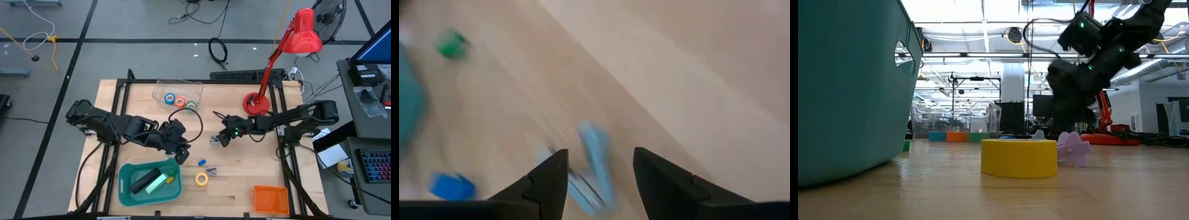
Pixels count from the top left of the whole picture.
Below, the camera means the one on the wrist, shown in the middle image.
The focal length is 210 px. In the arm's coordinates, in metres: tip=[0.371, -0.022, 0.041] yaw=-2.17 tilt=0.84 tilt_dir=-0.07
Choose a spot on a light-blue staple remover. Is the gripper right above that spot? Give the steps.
Light-blue staple remover: pixel (602, 165)
Where the gripper would land: (627, 165)
Gap right in the image ~ -0.017 m
Gap up in the image ~ 0.002 m
Image right, in the arm's axes = (cos(yaw), sin(yaw)) = (cos(-2.17), sin(-2.17)) = (-0.564, -0.826)
Image up, in the arm's axes = (-sin(yaw), cos(yaw)) = (0.826, -0.564)
Move = gap right * image right + gap up * image up = -0.017 * (-0.564, -0.826) + 0.002 * (0.826, -0.564) = (0.011, 0.013) m
Target = tip + move = (0.371, -0.022) + (0.011, 0.013) = (0.382, -0.009) m
Length of the move = sqrt(0.011**2 + 0.013**2) = 0.017 m
Lined up (within 0.02 m)? 0.017 < 0.02, so yes
